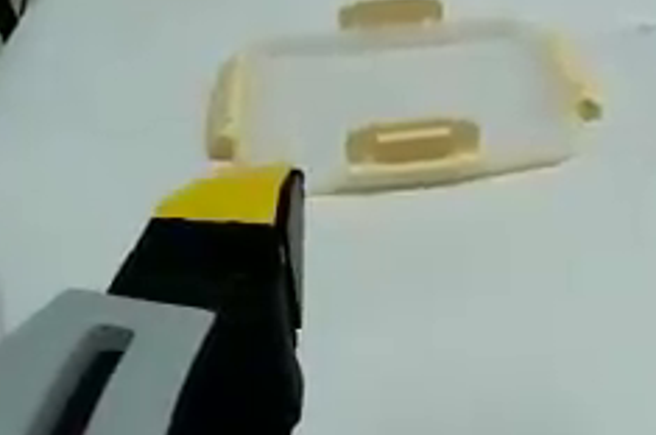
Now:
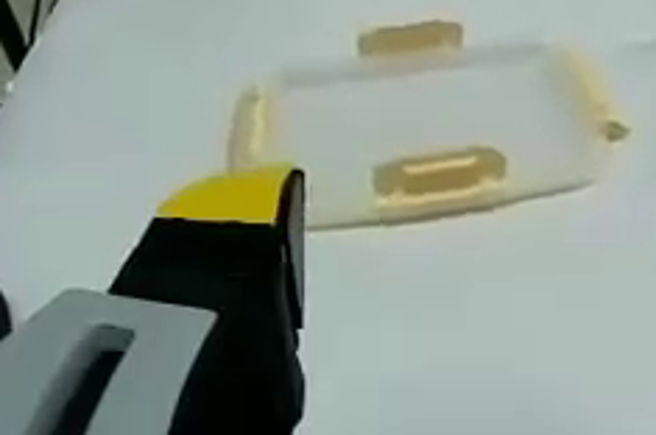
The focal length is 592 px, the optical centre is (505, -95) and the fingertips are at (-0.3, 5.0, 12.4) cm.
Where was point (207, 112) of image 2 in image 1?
[191, 79]
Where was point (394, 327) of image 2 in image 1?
[368, 295]
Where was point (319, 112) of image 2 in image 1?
[298, 80]
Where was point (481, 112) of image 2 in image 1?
[459, 86]
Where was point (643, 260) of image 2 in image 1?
[618, 237]
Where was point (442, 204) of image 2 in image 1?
[416, 174]
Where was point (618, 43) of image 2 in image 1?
[602, 27]
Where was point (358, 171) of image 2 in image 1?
[335, 140]
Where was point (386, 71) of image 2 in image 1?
[367, 43]
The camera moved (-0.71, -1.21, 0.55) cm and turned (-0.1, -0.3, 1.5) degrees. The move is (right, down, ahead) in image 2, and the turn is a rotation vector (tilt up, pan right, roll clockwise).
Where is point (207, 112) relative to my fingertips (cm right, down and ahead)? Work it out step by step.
In image 1: (191, 79)
Lens distortion: too large to triangulate
Estimated depth: about 29.3 cm
Right of the camera: about -17.0 cm
Down from the camera: about 11.9 cm
From the fingertips = (right, down, depth) - fingertips = (-17.0, 11.9, 29.3) - (-0.3, 5.0, 12.4) = (-16.7, 6.9, 16.9) cm
Between the fingers? no
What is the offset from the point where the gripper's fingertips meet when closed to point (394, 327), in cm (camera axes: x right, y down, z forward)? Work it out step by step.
In image 1: (368, 295)
Lens distortion: too large to triangulate
Estimated depth: about 19.5 cm
Right of the camera: about -4.5 cm
Down from the camera: about 17.4 cm
From the fingertips = (right, down, depth) - fingertips = (-4.5, 17.4, 19.5) - (-0.3, 5.0, 12.4) = (-4.2, 12.4, 7.1) cm
Between the fingers? no
